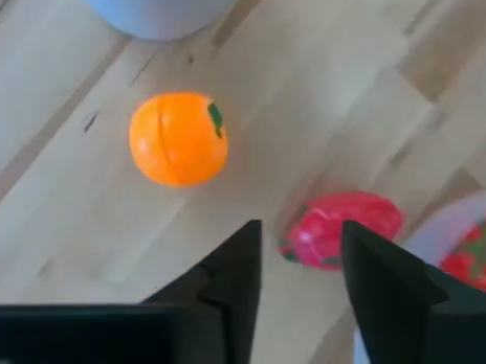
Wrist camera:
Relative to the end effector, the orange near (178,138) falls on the left.
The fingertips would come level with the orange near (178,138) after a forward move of 2.9 inches.
